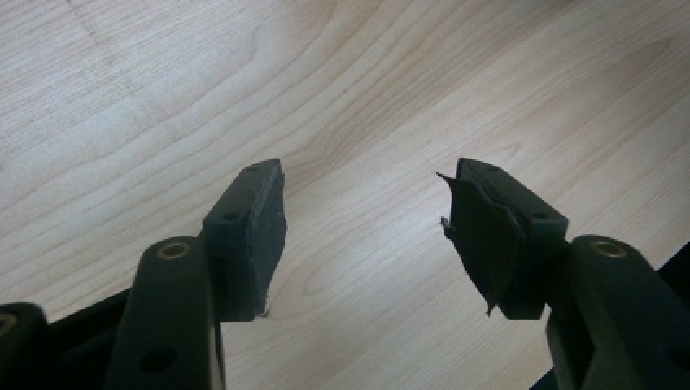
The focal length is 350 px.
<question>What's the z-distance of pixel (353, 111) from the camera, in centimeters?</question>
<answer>I'd say 19.3 cm.</answer>
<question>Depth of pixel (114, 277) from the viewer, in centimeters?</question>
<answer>16.5 cm, roughly.</answer>
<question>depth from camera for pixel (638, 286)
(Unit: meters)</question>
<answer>Somewhere near 0.062 m.</answer>
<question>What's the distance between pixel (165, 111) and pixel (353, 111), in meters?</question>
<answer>approx 0.096 m</answer>
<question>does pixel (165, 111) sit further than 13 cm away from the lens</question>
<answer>yes</answer>
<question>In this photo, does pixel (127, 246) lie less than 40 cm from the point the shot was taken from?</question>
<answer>yes</answer>
